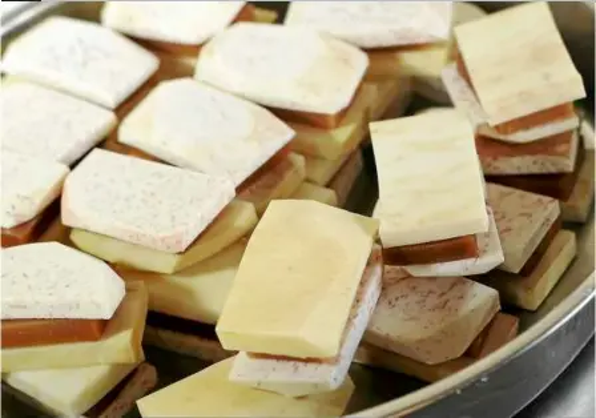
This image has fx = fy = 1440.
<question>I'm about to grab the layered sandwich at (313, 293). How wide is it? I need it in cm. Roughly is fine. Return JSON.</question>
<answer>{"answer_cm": 5}</answer>
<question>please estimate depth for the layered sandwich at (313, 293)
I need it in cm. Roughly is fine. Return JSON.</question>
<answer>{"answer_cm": 52}</answer>
